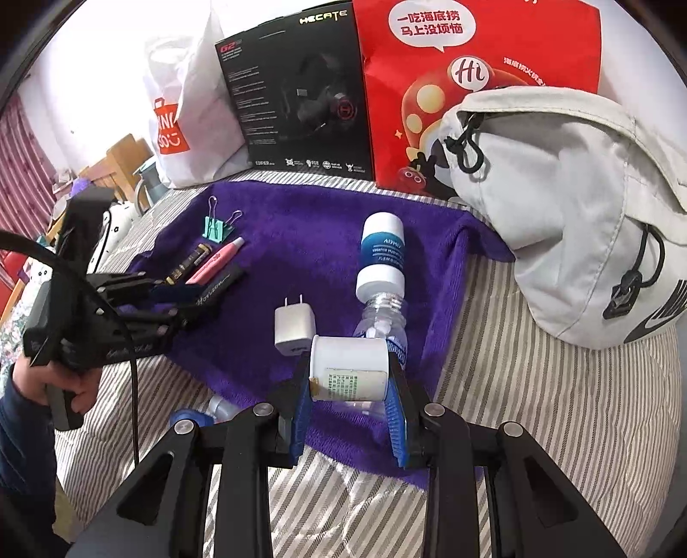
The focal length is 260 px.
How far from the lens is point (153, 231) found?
1.141ft

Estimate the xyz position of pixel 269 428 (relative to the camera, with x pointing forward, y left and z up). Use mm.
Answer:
(69, 24, -41)

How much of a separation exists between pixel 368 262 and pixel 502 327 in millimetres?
119

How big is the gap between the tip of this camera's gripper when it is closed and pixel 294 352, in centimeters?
7.1

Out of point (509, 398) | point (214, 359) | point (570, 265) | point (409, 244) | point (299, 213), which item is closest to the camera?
point (570, 265)

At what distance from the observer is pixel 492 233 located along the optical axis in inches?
7.72

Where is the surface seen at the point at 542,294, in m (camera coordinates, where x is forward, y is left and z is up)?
(0.158, -0.143, -0.002)

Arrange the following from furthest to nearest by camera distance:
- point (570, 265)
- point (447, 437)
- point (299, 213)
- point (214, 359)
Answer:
point (299, 213)
point (214, 359)
point (570, 265)
point (447, 437)

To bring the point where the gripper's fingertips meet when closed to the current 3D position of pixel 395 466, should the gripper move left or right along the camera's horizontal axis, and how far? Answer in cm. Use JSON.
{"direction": "right", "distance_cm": 2.2}

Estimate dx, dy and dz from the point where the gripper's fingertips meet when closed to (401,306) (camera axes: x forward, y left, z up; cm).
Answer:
(4.4, -3.4, 2.7)

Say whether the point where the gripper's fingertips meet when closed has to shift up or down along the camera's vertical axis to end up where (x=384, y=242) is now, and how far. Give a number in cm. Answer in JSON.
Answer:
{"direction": "up", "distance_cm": 7.4}

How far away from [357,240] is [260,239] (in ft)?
0.351

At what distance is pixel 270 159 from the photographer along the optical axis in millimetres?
356

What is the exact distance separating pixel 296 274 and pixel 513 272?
7.97 inches

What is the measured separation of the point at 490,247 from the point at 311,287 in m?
0.165

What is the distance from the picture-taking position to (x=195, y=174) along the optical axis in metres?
0.357

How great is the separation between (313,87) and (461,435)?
0.333 meters

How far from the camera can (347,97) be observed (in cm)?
23.3

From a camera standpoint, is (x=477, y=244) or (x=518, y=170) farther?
(x=477, y=244)

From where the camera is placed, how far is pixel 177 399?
0.597ft

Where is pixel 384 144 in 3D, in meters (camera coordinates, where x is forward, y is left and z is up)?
(0.253, -0.038, 0.159)

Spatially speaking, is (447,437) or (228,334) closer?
(447,437)

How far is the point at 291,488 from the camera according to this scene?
138 mm

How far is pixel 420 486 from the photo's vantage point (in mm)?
125

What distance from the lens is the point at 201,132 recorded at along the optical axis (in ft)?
0.970

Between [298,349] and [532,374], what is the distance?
17.8 centimetres
